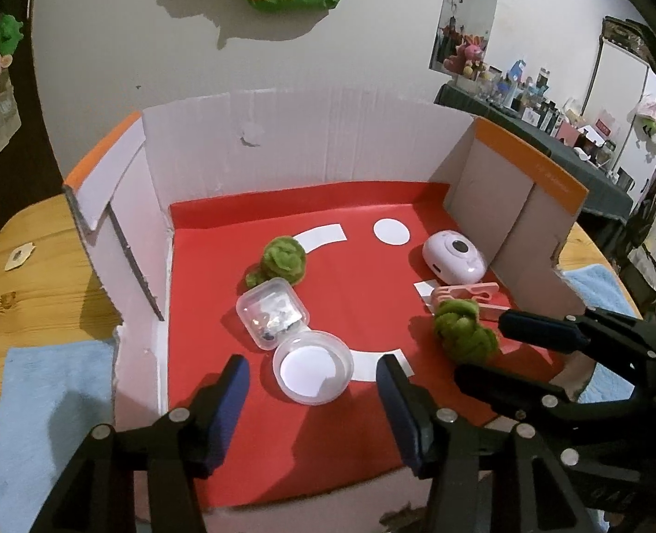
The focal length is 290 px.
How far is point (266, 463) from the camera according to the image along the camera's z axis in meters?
0.107

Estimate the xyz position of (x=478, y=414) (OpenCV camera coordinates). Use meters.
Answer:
(0.089, 0.083, 0.132)

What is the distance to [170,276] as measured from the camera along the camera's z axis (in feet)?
0.590

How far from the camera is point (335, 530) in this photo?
75 mm

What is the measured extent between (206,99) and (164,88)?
1.076m

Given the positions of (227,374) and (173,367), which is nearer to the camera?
(227,374)

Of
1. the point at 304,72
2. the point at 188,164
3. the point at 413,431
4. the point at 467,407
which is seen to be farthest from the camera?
the point at 304,72

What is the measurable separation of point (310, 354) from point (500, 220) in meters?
0.198

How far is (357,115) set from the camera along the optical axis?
195 mm

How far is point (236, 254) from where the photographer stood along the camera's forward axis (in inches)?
7.91

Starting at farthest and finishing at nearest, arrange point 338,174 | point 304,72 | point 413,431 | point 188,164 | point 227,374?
point 304,72 → point 338,174 → point 188,164 → point 227,374 → point 413,431

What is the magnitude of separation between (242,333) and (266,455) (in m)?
0.073

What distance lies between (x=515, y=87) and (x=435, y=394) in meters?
1.445

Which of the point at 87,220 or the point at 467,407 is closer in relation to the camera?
the point at 87,220

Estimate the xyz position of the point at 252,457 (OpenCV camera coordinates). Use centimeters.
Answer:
(-3.5, 9.0, 10.8)

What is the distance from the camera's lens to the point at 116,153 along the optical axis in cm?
10.2

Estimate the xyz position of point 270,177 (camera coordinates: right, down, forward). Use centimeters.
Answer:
(-4.3, -7.0, 20.9)

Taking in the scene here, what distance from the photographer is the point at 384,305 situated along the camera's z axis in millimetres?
186

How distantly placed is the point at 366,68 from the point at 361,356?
1214mm

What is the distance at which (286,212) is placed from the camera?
0.232 m

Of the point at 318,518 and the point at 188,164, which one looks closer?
the point at 318,518

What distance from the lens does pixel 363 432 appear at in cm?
12.3

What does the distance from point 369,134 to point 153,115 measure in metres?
0.161
